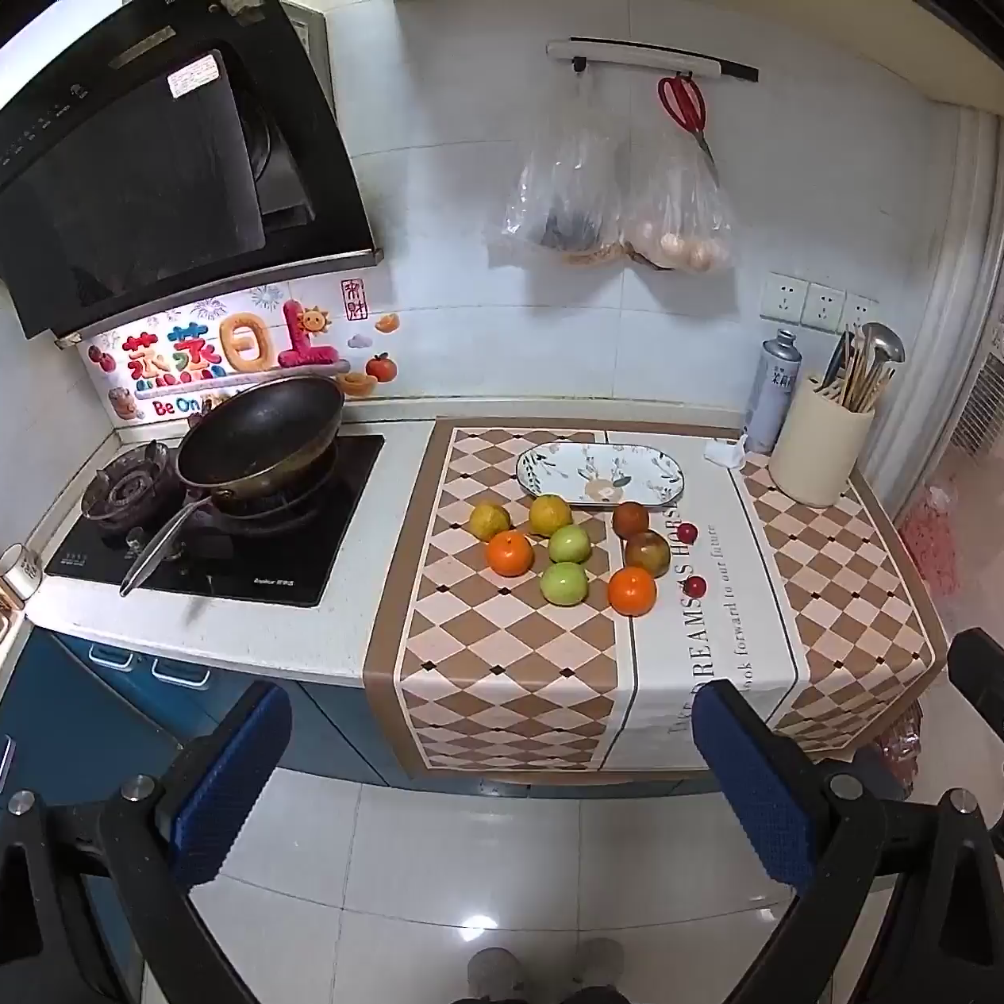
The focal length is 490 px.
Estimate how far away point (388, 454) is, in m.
0.888
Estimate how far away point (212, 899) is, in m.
0.901
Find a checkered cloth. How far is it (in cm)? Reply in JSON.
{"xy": [502, 667], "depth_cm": 57.6}
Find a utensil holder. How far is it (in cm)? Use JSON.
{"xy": [821, 453], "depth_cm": 66.9}
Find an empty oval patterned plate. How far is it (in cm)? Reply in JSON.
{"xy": [602, 475], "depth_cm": 80.5}
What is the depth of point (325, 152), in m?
0.474
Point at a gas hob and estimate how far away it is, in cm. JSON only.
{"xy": [225, 548], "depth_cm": 73.1}
